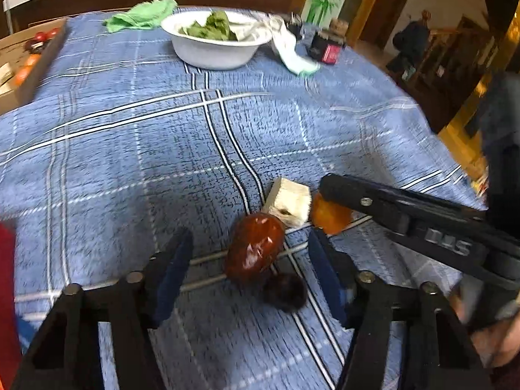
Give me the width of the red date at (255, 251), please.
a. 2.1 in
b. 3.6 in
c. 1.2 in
c. 1.2 in
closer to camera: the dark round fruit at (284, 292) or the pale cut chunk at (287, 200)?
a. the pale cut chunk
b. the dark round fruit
b. the dark round fruit
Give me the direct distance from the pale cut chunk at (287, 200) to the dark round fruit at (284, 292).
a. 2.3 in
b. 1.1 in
a. 2.3 in
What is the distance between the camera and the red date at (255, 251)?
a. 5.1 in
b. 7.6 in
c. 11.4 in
a. 5.1 in
